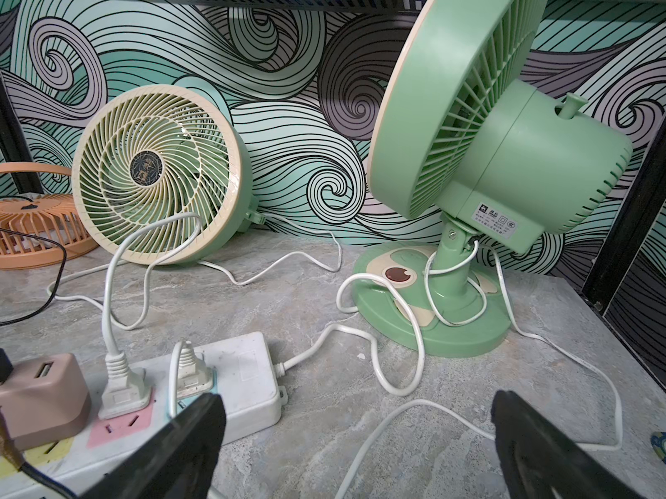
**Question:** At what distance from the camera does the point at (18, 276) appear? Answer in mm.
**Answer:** Roughly 424 mm

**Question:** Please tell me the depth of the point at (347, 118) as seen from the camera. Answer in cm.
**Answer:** Roughly 46.9 cm

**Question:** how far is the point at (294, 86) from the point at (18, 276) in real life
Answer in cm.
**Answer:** Roughly 47.7 cm

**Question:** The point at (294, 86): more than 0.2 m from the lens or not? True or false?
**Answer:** True

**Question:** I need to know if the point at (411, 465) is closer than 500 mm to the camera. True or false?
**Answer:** True

